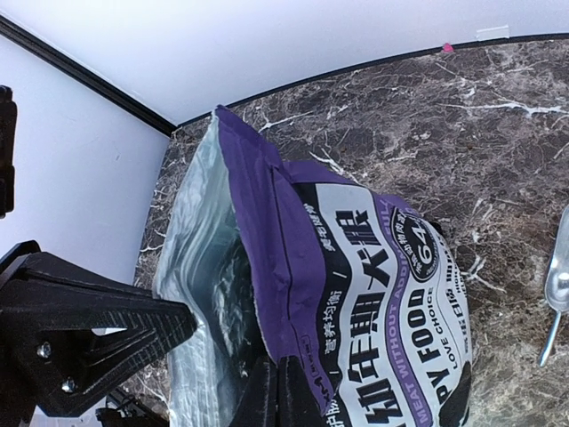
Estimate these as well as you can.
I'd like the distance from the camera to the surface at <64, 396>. 0.090 m
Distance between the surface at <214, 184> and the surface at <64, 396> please 0.114 m
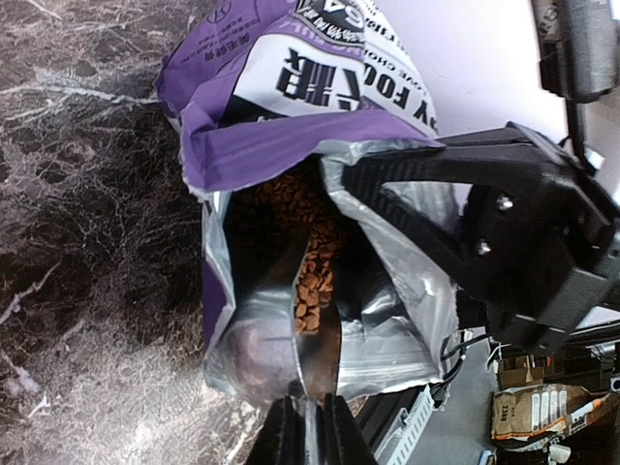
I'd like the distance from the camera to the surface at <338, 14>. 0.153 m
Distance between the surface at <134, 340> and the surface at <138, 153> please 0.123 m
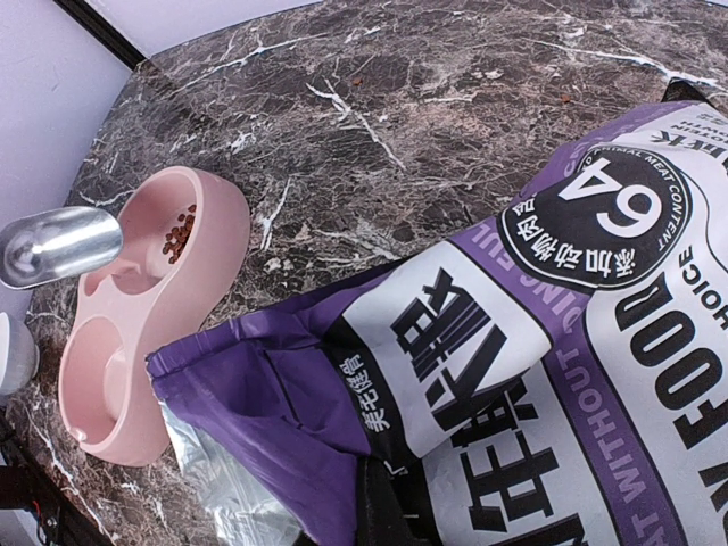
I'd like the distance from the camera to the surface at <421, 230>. 0.280 m
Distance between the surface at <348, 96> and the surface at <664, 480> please 0.373 m
